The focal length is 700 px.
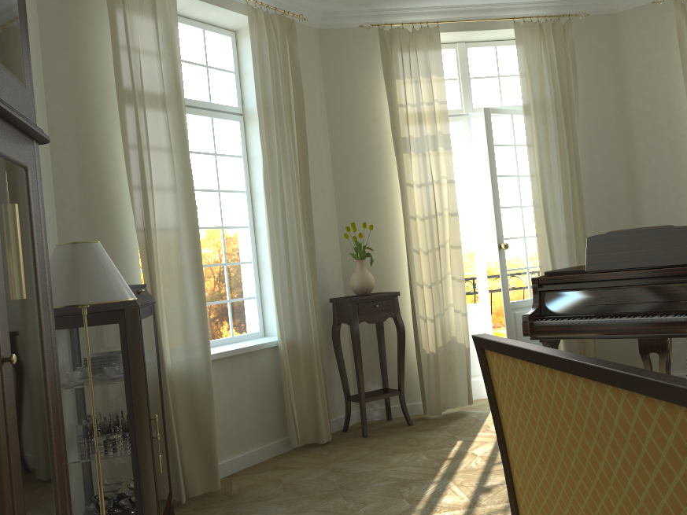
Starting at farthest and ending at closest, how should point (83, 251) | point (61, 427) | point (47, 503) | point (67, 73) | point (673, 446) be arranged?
point (67, 73) → point (83, 251) → point (61, 427) → point (47, 503) → point (673, 446)

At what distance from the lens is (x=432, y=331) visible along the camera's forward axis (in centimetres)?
603

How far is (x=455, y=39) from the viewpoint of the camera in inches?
259

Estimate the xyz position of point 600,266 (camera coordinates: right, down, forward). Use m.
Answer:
(1.80, 0.07, 4.92)

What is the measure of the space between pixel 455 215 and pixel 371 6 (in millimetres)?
1954

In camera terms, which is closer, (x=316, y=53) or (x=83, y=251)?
(x=83, y=251)

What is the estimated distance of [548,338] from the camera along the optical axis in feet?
16.0

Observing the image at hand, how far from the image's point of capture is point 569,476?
1.94m

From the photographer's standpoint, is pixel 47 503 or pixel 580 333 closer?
pixel 47 503

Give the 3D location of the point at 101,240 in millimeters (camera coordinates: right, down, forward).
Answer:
(-1471, -105, 4227)

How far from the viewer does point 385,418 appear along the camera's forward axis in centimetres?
615

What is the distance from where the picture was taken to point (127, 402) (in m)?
3.08

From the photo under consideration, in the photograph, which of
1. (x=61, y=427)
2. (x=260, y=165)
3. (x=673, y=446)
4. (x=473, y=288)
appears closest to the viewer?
(x=673, y=446)

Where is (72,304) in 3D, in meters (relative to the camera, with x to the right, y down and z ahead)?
(-0.92, 0.16, 2.37)

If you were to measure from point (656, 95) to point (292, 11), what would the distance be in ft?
11.1

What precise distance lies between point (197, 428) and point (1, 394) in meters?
3.05

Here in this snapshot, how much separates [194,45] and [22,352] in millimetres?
4215

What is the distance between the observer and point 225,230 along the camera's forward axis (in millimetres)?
5496

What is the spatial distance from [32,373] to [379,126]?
4871 millimetres

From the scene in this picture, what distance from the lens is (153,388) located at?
3.38 metres

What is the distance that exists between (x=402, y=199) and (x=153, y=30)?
255 cm

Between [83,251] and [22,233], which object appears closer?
[22,233]

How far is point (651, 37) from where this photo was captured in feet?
21.0
